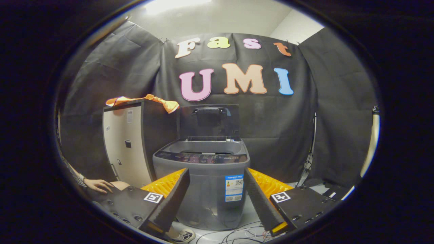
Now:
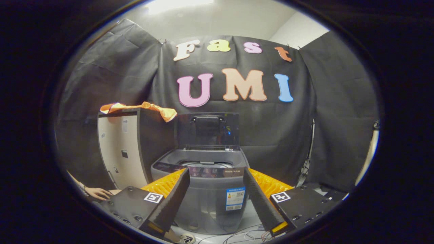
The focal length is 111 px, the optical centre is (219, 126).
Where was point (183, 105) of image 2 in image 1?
[185, 99]
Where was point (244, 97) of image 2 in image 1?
[244, 90]
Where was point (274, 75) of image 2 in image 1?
[274, 69]
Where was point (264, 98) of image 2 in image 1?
[264, 91]
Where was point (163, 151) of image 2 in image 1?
[166, 142]
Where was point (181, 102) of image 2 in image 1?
[183, 97]
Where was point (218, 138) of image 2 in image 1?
[219, 129]
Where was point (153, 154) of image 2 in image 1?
[156, 144]
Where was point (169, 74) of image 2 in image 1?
[171, 71]
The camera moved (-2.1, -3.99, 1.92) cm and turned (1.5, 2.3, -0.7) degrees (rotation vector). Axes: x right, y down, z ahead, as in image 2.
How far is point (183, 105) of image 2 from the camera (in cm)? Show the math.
Same point in image 1: (185, 99)
Lens distortion: too large to triangulate
Estimated depth ~ 83.8 cm
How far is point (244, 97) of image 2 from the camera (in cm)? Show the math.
Same point in image 1: (244, 90)
Lens distortion: too large to triangulate
Estimated depth ~ 76.3 cm
